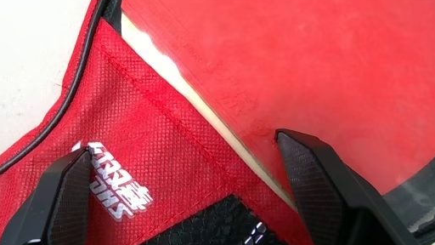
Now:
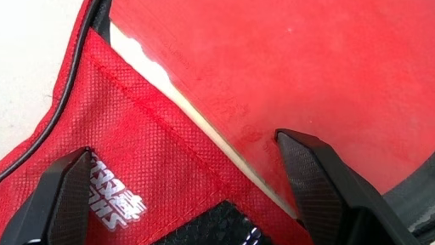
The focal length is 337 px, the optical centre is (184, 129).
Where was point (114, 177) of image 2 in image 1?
[121, 168]
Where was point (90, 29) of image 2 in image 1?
[101, 19]
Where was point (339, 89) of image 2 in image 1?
[350, 86]
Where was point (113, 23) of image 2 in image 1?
[124, 14]
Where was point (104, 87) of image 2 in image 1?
[114, 77]
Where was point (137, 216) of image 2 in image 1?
[143, 207]
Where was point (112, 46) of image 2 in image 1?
[123, 37]
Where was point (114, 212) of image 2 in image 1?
[120, 202]
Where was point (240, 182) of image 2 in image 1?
[247, 177]
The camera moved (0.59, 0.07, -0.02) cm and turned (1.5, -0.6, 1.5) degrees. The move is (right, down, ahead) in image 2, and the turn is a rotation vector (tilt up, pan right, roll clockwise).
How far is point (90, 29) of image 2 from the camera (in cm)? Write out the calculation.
Match in image 1: (101, 19)
Lens distortion: small
With the camera's turn undone = (101, 19) rotated by (-1.5, 0.6, -1.5) degrees = (103, 31)
Shift in x = 103 - 90 = 13 px
Pixels from centre = 103 - 184 = -81 px
Depth = (focal length * move right - pixels from centre * move ahead) / shift = (337 * 0.59 - (-81) * (-0.02)) / 13 = (198.83 - 1.62) / 13 = 197.21 / 13 = 15.2 cm
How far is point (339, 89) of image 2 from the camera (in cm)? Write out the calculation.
Match in image 1: (350, 86)
Lens distortion: small
With the camera's turn undone = (350, 86) rotated by (-1.5, 0.6, -1.5) degrees = (353, 90)
Shift in x = 353 - 339 = 14 px
Pixels from centre = 353 - 184 = 169 px
Depth = (focal length * move right - pixels from centre * move ahead) / shift = (337 * 0.59 - 169 * (-0.02)) / 14 = (198.83 - (-3.38)) / 14 = 202.21 / 14 = 14.4 cm
